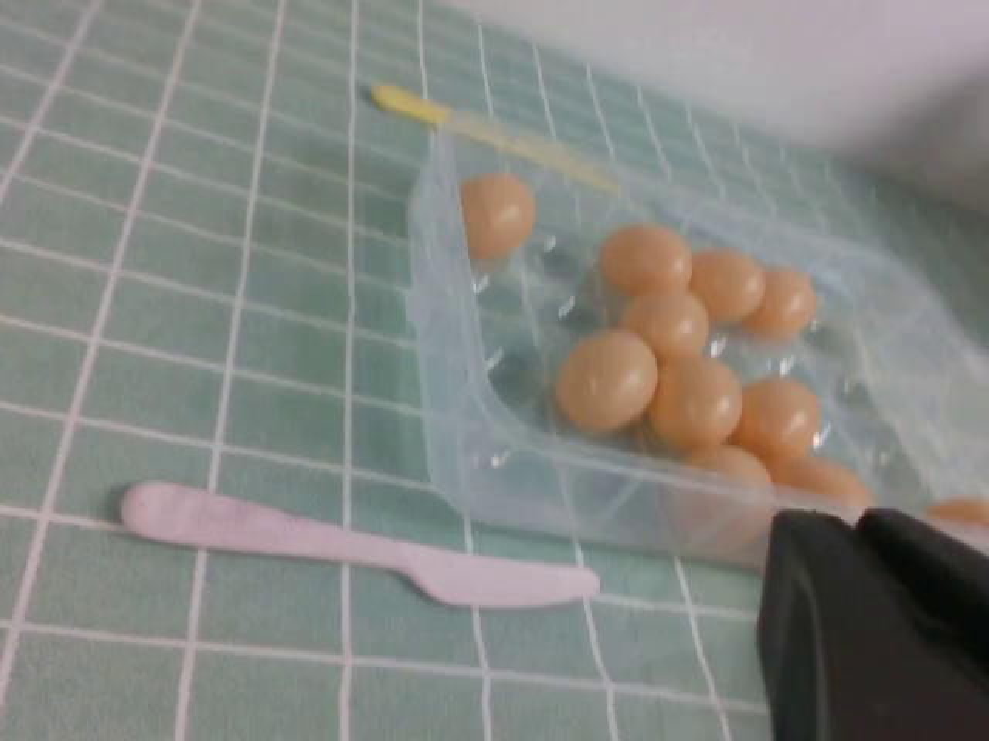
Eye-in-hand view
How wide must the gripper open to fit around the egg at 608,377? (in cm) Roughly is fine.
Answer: ~5 cm
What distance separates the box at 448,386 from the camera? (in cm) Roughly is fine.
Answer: ~35 cm
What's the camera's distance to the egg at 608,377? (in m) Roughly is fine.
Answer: ~0.40 m
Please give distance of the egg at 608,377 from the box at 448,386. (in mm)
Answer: ~79 mm
